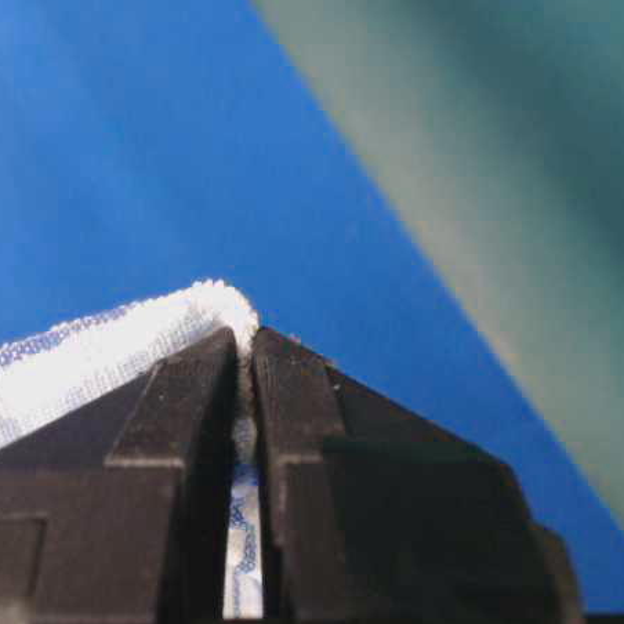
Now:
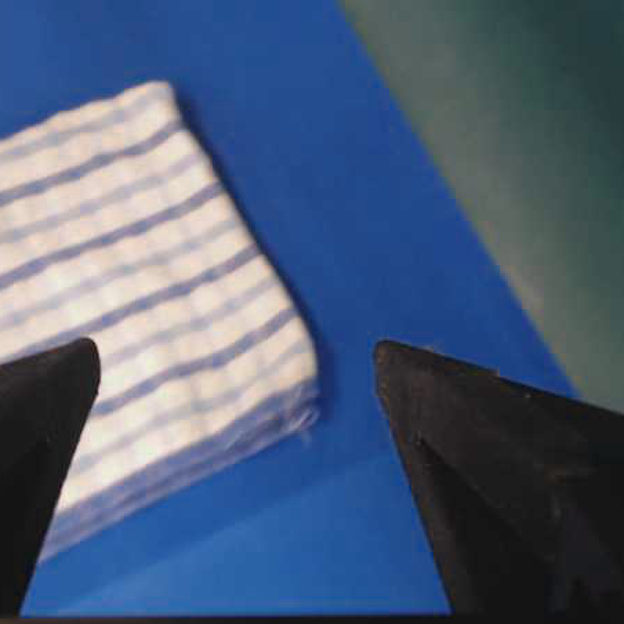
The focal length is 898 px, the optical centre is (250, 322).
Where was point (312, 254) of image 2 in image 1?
[297, 321]
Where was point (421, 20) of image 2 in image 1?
[385, 94]
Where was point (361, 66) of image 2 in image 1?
[331, 141]
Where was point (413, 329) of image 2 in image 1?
[397, 386]
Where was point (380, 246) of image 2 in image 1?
[361, 309]
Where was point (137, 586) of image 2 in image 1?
out of view
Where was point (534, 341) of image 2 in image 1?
[514, 391]
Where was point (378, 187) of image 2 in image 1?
[356, 253]
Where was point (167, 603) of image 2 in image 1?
out of view
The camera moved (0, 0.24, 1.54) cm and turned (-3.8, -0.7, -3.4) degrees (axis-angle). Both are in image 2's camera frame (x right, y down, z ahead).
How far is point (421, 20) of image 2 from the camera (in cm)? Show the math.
Same point in image 1: (385, 94)
Lens distortion: small
With the camera's turn undone = (385, 94) rotated by (3.8, 0.7, 3.4) degrees = (414, 38)
Parallax in y = 38 - 20 = 18 px
Pixels from centre = 38 - 322 = -284 px
Depth = (focal length * move down - pixels from centre * move ahead) / parallax = (898 * 0.24 - (-284) * 1.54) / 18 = (215.52 - (-437.36)) / 18 = 652.88 / 18 = 36.3 cm
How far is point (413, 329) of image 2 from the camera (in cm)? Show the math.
Same point in image 1: (397, 386)
Lens distortion: small
With the camera's turn undone = (397, 386) rotated by (3.8, 0.7, 3.4) degrees = (406, 335)
Parallax in x = 406 - 413 = -7 px, too small to triangulate
Depth ≈ 31.5 cm
